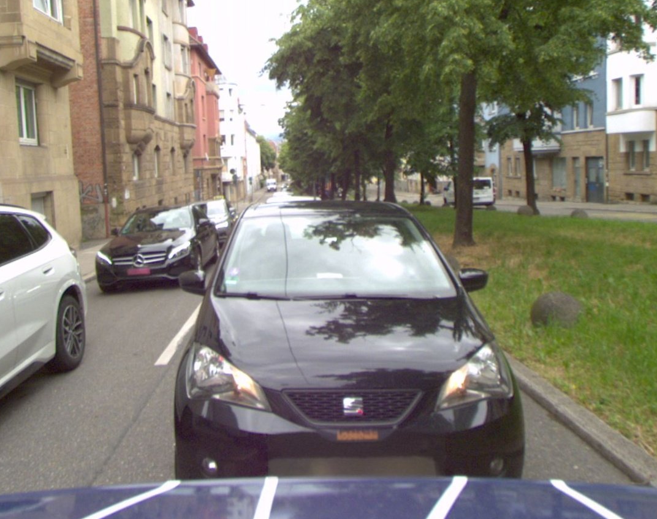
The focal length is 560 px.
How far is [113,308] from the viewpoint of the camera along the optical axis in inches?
344

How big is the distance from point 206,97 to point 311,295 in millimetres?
44493

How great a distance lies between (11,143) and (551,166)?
36.0m

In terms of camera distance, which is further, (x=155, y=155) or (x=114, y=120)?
(x=155, y=155)

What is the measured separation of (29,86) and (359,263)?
45.3ft

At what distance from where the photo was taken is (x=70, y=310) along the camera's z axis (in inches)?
207

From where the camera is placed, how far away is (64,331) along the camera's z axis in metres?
5.03

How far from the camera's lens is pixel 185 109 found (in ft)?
110

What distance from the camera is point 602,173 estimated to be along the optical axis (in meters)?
34.4

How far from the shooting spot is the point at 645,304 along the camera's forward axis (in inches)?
252

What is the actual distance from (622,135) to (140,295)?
3001 centimetres

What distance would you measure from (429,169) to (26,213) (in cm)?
2347

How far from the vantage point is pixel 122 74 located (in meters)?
21.4

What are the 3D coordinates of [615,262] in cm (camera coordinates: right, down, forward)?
(443, -1, 945)

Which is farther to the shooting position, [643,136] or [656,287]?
[643,136]

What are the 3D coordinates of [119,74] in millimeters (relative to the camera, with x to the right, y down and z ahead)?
(-8530, -7391, 20885)

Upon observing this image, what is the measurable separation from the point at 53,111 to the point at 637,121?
26994 mm

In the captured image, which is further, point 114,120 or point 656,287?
point 114,120

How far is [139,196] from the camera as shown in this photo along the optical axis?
23.5 metres

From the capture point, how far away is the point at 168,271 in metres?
9.07

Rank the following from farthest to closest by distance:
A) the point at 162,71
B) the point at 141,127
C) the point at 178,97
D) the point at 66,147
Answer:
1. the point at 178,97
2. the point at 162,71
3. the point at 141,127
4. the point at 66,147

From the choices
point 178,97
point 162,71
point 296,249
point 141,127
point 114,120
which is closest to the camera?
point 296,249

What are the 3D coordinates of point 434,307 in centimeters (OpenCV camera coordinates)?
(56, 25, 323)
